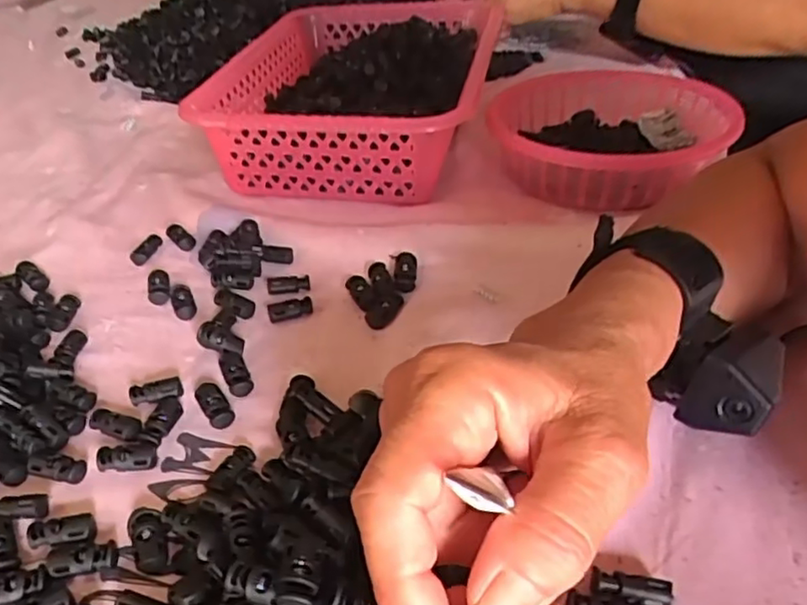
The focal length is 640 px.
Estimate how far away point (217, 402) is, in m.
0.33
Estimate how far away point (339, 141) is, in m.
0.54
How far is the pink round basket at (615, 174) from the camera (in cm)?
51.1
